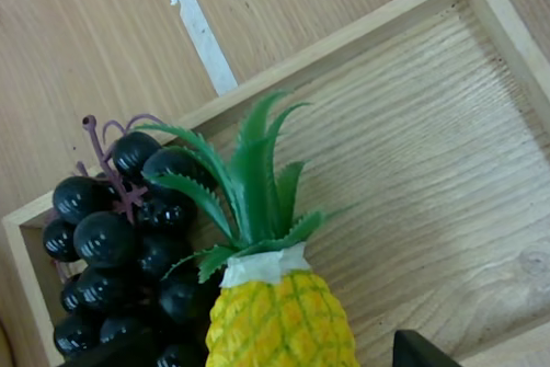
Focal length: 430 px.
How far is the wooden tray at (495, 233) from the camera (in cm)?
18.2
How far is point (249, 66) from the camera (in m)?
0.22
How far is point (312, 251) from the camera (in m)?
0.20
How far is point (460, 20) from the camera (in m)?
0.20
